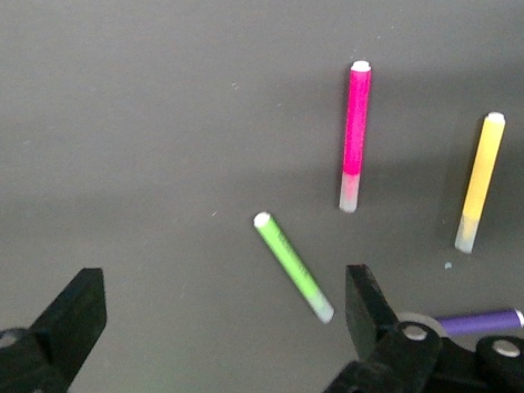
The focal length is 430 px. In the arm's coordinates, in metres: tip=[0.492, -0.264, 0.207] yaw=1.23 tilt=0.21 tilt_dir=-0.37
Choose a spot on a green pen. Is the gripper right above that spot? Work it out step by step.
Green pen: at (293, 266)
Going straight down, the gripper lands at: (243, 132)
Offset right in the picture ≈ 0.043 m
Offset up in the picture ≈ -0.131 m
Picture right, in the arm's axes = (cos(yaw), sin(yaw)) = (cos(1.23), sin(1.23)) = (0.334, 0.942)
Picture up, in the arm's axes = (-sin(yaw), cos(yaw)) = (-0.942, 0.334)
Move = offset right × picture right + offset up × picture up = 0.043 × (0.334, 0.942) + (-0.131) × (-0.942, 0.334) = (0.138, -0.003) m
Target = tip + move = (0.492, -0.264) + (0.138, -0.003) = (0.630, -0.267) m
Length of the move = √(0.138² + (-0.003)²) = 0.138 m
Lined up (within 0.02 m)? 0.138 ≥ 0.02, so no
